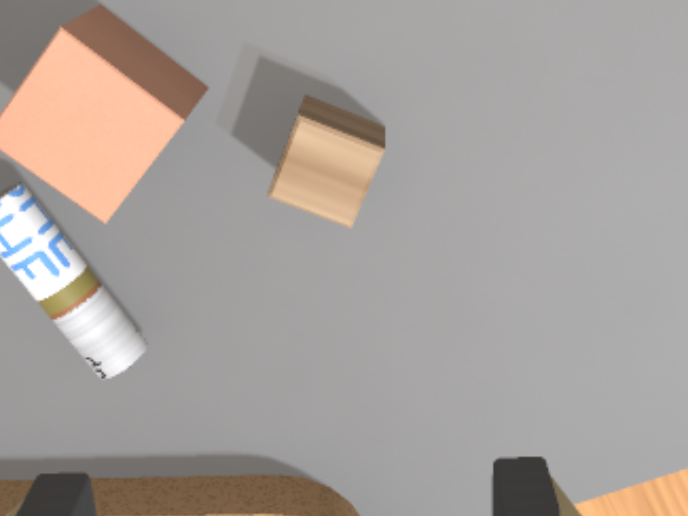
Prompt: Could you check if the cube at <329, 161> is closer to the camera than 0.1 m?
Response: no

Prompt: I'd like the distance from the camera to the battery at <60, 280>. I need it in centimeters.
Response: approximately 22.9 cm

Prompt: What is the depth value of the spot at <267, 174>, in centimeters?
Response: approximately 23.1 cm

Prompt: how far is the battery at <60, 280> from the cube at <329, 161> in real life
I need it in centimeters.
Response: approximately 7.1 cm

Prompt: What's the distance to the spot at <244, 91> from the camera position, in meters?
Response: approximately 0.223 m

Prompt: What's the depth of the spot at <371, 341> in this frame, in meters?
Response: approximately 0.247 m

